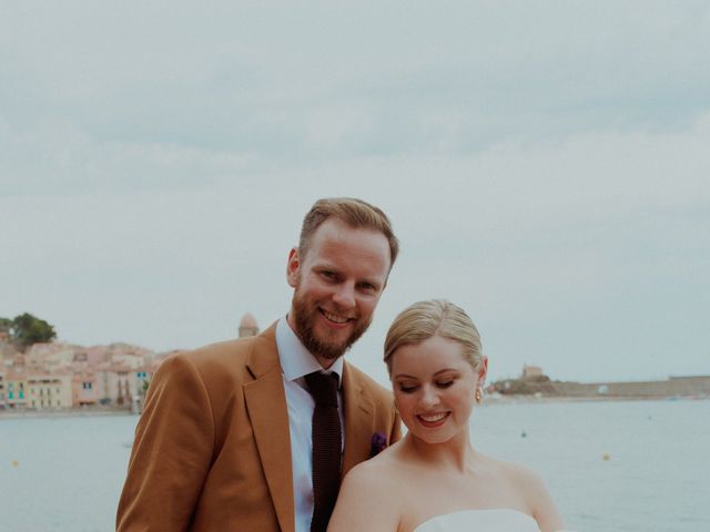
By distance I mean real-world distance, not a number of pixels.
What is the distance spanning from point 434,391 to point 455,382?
79 mm

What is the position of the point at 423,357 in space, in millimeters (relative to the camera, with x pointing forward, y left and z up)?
(3549, -232, -311)

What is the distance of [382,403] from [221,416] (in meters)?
0.75

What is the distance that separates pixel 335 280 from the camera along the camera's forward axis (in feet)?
12.2

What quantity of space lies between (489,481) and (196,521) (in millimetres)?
1037

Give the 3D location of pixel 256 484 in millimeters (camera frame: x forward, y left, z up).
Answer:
(3564, 335, -747)

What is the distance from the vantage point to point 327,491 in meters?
3.70

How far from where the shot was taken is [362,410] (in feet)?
13.1

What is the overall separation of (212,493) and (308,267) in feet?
2.80

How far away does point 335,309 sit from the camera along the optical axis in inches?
146

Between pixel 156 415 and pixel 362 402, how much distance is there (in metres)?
0.83

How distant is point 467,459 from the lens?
377 cm

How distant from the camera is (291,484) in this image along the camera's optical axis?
3584 millimetres

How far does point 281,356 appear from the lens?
3.87 m

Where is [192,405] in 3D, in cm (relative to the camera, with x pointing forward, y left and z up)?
(357, 55, -48)

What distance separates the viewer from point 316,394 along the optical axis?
3.83 meters

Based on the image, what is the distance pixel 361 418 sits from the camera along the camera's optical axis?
3.96m

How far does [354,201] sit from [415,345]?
58cm
